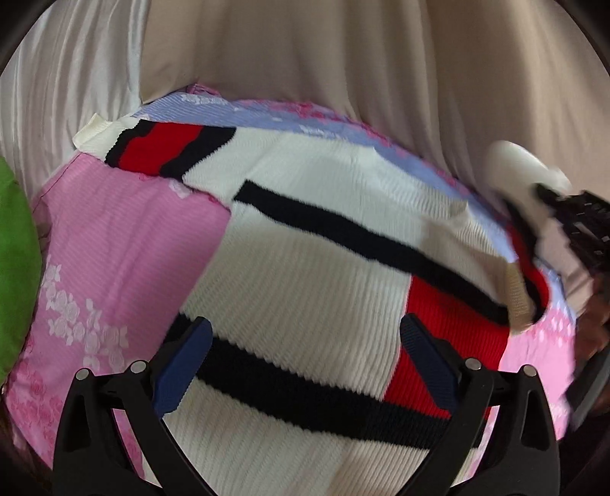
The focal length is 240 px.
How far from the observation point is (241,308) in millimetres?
213

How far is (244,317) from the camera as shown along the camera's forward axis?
20.9cm

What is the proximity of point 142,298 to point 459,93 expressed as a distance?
1.842 feet

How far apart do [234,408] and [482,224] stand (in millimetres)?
566

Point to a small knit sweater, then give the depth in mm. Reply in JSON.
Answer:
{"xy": [305, 244], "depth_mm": 265}

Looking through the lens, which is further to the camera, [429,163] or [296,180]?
[429,163]

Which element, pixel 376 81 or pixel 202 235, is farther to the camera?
pixel 376 81

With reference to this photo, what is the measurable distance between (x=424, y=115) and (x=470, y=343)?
0.420 m

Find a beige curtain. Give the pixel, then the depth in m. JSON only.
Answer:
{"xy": [343, 76], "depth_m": 0.394}

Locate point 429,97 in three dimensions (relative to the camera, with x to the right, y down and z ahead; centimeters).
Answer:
(24.0, -28.9, 33.2)

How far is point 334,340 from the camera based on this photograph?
0.218m

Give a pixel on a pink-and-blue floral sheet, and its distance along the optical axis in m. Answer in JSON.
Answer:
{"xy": [126, 237], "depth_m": 0.219}

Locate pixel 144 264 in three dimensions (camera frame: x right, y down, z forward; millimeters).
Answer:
(-173, 17, 211)

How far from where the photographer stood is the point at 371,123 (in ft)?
1.550

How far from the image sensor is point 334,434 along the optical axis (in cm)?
16.6

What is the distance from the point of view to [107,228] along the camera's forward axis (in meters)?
0.216

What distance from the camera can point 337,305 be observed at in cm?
24.0

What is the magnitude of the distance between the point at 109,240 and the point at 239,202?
17.3 centimetres

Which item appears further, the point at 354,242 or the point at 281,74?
the point at 281,74

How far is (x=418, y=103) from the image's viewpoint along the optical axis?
14.00 inches
